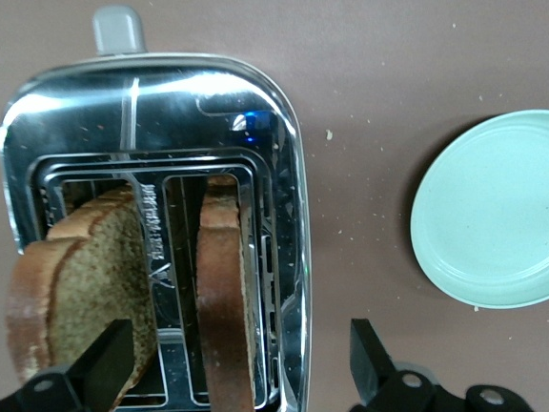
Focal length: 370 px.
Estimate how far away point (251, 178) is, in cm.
18.0
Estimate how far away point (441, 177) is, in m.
0.351
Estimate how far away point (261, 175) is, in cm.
17.9
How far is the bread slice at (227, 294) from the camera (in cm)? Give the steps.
Actual span ~ 1.9 cm
Edge pixels: (197, 296), (245, 293)
Apparent span = sqrt((245 - 197)**2 + (296 - 293)**2) = 48 px
Depth = focal length * actual span / apparent span = 370 * 1.9 / 48 = 14.6 cm
